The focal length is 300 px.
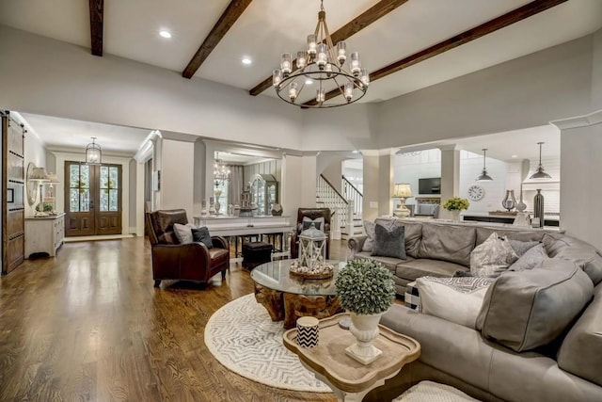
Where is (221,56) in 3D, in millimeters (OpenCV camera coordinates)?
(-1266, -2293, 4727)

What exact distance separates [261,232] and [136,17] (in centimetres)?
402

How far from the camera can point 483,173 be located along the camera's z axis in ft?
27.3

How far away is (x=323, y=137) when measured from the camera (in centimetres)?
686

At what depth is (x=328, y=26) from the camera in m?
3.79

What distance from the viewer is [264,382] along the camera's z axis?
213 centimetres

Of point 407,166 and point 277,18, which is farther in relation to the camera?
point 407,166

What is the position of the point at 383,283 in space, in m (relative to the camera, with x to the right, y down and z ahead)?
(0.35, 0.35, 1.25)

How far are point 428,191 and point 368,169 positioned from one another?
6009mm

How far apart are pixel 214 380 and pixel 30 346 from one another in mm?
1735

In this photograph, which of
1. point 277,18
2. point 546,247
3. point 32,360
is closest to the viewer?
point 32,360

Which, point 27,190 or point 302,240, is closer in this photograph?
point 302,240

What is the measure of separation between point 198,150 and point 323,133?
2.78 metres

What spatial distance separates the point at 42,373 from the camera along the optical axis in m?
2.19

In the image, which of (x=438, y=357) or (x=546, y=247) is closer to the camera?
(x=438, y=357)

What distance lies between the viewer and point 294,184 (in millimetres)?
6969

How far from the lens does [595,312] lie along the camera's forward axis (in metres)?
1.15

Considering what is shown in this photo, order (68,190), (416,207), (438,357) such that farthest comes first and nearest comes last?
(416,207), (68,190), (438,357)

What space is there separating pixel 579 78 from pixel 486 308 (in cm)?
448

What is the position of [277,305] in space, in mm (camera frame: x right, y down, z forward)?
(-238, 1077, 3061)

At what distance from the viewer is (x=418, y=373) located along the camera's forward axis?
1420mm

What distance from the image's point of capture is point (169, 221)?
4.53m

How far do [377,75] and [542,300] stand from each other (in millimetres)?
4783
